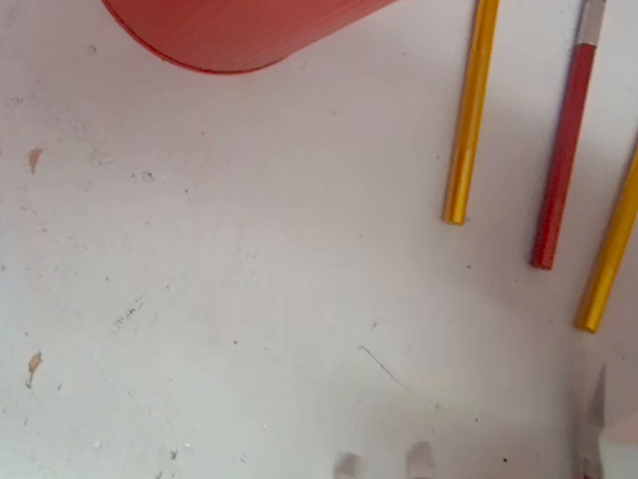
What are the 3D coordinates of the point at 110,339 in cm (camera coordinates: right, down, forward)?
(-6.9, 3.1, 21.2)

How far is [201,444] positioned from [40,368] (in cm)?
6.1

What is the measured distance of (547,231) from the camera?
30.2 cm

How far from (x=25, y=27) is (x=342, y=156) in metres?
0.12

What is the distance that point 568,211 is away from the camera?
0.32 metres

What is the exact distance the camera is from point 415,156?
0.904 feet

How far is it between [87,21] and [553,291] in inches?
8.49

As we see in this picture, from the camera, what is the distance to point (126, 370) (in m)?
0.21

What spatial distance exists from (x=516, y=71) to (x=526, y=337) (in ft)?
0.34

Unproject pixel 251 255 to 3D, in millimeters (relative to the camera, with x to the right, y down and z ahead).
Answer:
(-26, 5, 239)

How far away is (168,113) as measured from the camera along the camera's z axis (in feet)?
0.73

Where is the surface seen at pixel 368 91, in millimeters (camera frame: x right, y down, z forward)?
(17, -55, 264)

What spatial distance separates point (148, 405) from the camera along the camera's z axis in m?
0.22

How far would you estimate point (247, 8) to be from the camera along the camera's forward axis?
169 millimetres

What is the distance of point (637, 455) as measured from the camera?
20.0cm

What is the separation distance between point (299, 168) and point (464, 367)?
0.325ft

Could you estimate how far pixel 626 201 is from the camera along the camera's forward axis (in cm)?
32.7
